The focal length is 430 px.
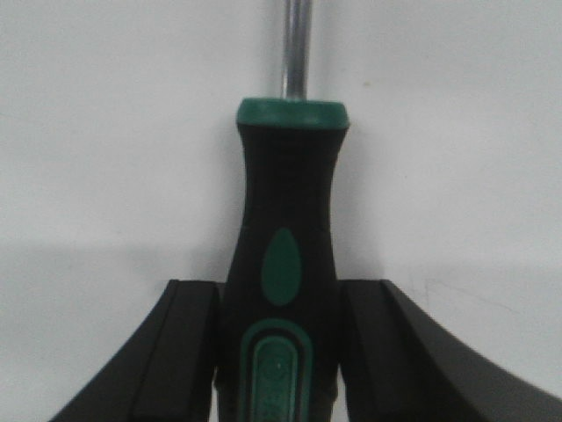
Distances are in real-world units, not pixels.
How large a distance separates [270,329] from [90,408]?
4.1 centimetres

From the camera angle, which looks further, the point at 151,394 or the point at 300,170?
the point at 300,170

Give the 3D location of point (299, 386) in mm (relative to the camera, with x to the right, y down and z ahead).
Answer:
(4, 43, 99)

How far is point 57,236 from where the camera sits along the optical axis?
0.402ft

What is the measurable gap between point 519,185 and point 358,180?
4.4 cm

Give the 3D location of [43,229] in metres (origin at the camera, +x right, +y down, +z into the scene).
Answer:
(-0.066, 0.009, 0.122)

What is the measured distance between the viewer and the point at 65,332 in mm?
128

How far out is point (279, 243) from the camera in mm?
96

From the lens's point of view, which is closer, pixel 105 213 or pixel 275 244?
pixel 275 244

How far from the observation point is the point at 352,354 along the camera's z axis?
0.092 metres

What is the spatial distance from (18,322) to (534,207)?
0.493 ft

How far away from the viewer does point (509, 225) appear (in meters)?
0.123

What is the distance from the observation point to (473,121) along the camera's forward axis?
0.385ft

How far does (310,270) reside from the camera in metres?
0.097

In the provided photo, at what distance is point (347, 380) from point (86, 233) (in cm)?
8.0

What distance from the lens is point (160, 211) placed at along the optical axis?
0.121 meters

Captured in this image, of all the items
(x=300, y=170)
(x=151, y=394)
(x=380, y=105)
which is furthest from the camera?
(x=380, y=105)

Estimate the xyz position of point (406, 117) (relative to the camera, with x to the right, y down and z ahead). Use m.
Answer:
(0.034, -0.021, 0.116)

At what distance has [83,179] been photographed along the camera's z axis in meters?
0.119

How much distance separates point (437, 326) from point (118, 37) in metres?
0.101

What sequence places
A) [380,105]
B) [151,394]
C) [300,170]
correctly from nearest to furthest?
1. [151,394]
2. [300,170]
3. [380,105]

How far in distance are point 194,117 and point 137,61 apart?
0.065ft

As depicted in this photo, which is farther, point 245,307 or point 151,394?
point 245,307
